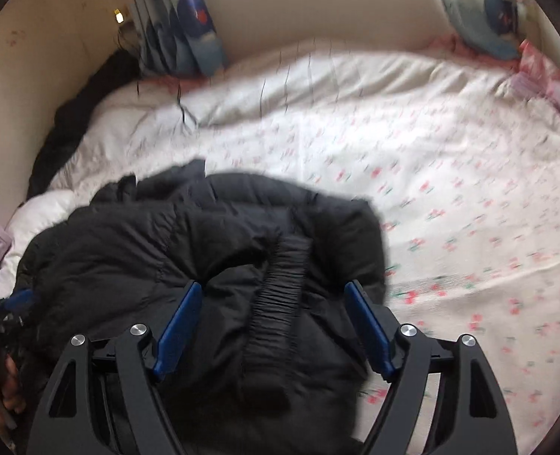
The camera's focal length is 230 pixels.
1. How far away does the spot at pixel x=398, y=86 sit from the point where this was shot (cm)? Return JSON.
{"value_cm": 37.2}
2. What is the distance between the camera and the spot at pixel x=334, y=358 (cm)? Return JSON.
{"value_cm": 12.1}
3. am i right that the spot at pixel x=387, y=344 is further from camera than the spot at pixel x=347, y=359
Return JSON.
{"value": false}
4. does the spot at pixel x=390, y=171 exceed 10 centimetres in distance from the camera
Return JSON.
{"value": true}
